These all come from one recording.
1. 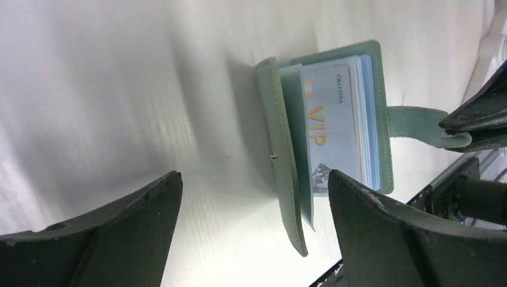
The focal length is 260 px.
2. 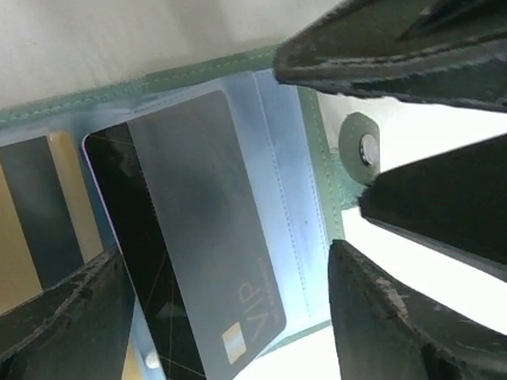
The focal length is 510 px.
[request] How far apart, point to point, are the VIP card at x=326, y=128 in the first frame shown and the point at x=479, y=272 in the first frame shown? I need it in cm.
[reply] 12.3 cm
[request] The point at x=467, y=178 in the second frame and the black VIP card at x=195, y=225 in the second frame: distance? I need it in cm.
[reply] 7.6 cm
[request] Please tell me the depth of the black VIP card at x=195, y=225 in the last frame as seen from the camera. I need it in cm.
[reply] 14.6 cm
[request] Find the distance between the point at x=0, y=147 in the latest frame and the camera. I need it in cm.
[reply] 14.0 cm
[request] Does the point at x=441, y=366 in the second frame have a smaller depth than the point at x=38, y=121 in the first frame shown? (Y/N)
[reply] Y
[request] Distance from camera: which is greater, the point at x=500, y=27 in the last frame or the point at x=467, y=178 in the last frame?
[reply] the point at x=467, y=178 in the last frame
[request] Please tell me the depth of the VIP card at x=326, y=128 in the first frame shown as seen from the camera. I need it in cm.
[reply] 16.9 cm
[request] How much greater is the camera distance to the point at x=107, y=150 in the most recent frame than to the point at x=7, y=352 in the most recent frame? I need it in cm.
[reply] 5.8 cm
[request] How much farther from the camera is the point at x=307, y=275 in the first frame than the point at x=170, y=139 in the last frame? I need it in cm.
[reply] 9.3 cm
